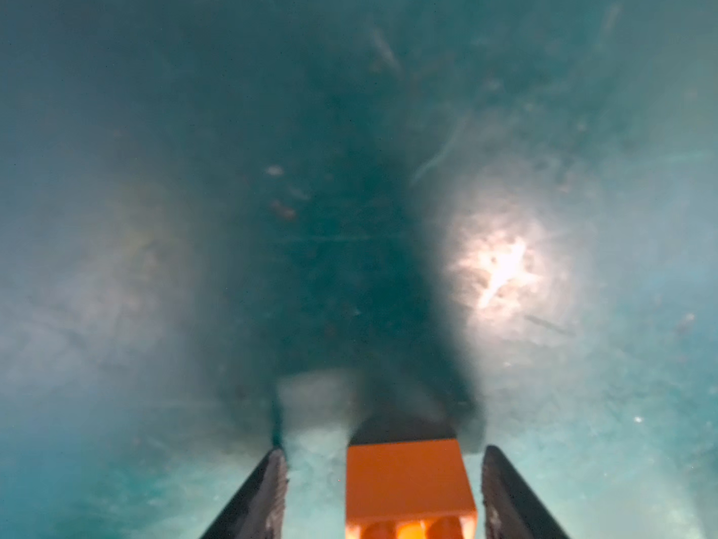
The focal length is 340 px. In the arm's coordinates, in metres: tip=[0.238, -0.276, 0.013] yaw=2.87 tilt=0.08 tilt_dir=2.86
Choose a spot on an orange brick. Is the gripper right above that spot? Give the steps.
Orange brick: at (408, 489)
Where the gripper would land: (384, 444)
Offset right in the picture ≈ 0.005 m
Offset up in the picture ≈ -0.001 m
Picture right, in the arm's axes = (cos(yaw), sin(yaw)) = (cos(2.87), sin(2.87)) = (-0.963, 0.268)
Picture up, in the arm's axes = (-sin(yaw), cos(yaw)) = (-0.268, -0.963)
Move = offset right × picture right + offset up × picture up = 0.005 × (-0.963, 0.268) + (-0.001) × (-0.268, -0.963) = (-0.005, 0.002) m
Target = tip + move = (0.238, -0.276) + (-0.005, 0.002) = (0.233, -0.274) m
Distance to move = √((-0.005)² + 0.002²) = 0.005 m
Lined up (within 0.02 m)? 0.005 < 0.02, so yes
